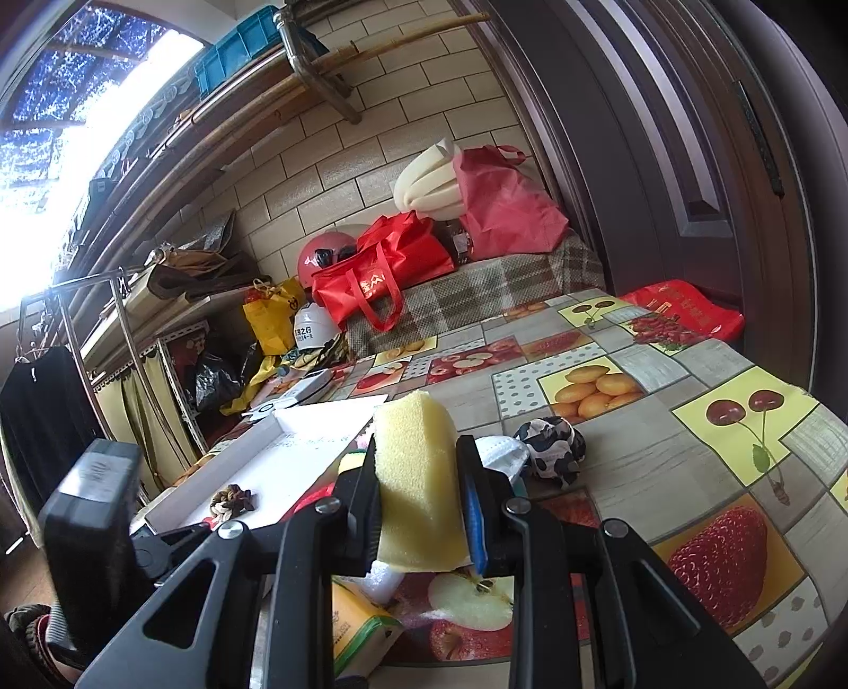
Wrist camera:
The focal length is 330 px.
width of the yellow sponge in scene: 23 mm
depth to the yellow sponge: 83 mm
